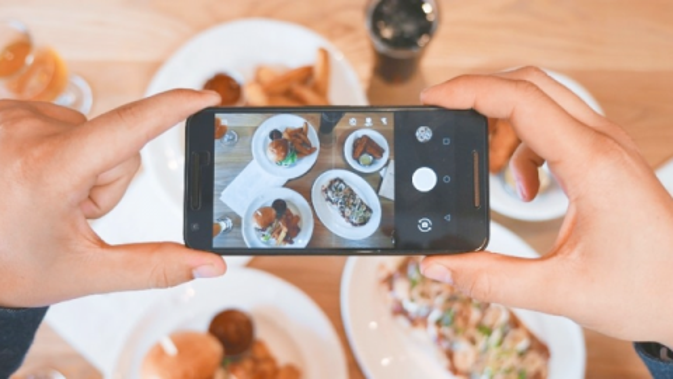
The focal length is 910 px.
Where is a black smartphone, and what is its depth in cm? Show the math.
Location: (335, 180)
Edges: (187, 180), (487, 180)
Size in pixels = 487 - 187 = 300 px
True size: about 14.6 cm
Distance from the camera = focal length * true size / size in pixels = 910 * 14.6 / 300 = 44.3 cm
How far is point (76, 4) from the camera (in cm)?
57.6
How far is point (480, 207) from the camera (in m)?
0.43
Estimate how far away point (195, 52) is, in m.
0.56
